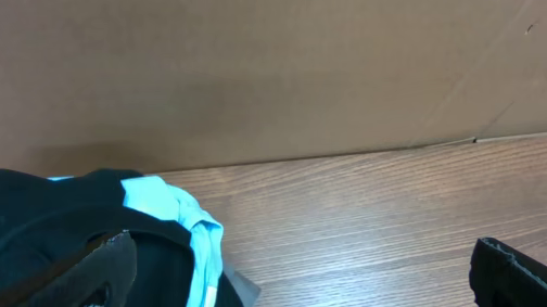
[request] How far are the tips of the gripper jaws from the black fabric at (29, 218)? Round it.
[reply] 25 centimetres
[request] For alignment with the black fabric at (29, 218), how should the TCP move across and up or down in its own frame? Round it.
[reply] left: 20 centimetres / down: 10 centimetres
